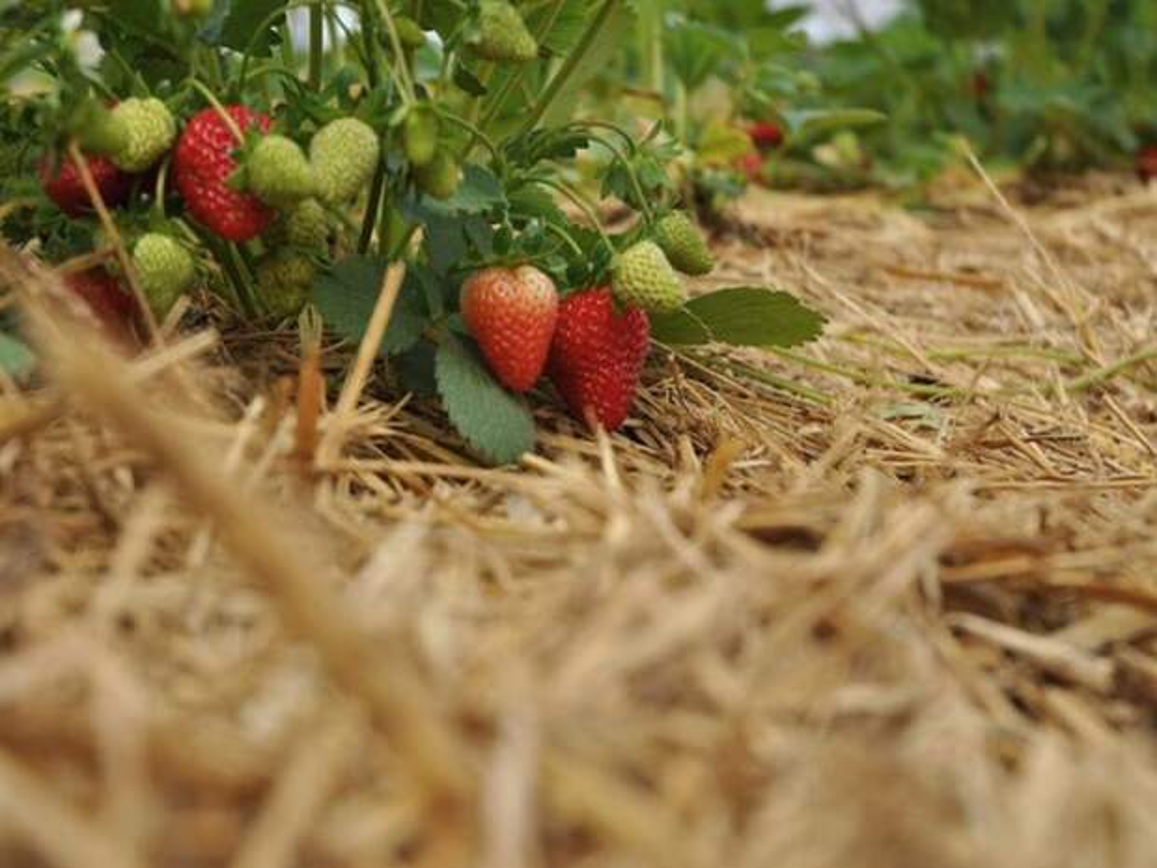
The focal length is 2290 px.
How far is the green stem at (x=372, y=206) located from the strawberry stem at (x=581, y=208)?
approximately 66 mm
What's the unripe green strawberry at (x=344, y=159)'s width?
approximately 18 mm
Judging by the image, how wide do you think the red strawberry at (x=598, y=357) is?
approximately 28 mm
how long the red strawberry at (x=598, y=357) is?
approximately 41 mm
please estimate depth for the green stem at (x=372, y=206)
approximately 680 mm
